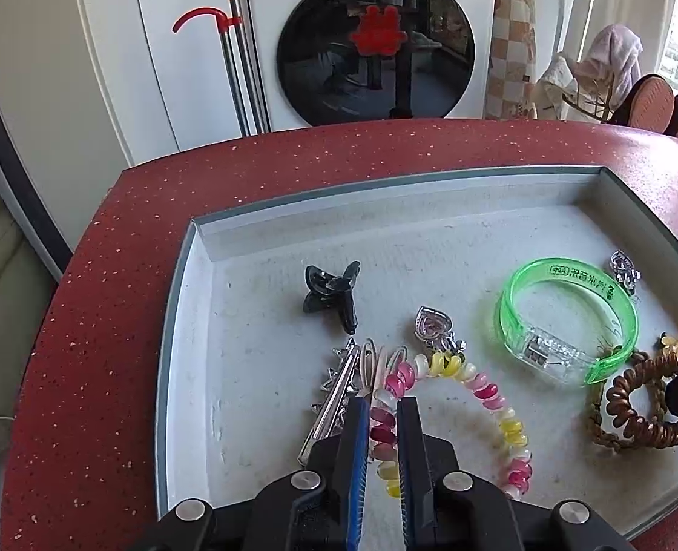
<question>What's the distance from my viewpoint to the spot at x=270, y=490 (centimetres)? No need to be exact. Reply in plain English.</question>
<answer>That's 7 cm.</answer>
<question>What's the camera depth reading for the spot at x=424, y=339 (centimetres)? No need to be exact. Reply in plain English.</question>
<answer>The spot at x=424, y=339 sits about 17 cm away.</answer>
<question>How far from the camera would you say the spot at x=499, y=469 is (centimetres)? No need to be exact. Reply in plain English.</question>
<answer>Around 13 cm.</answer>
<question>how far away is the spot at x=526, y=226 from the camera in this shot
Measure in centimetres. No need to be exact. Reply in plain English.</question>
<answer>23 cm.</answer>
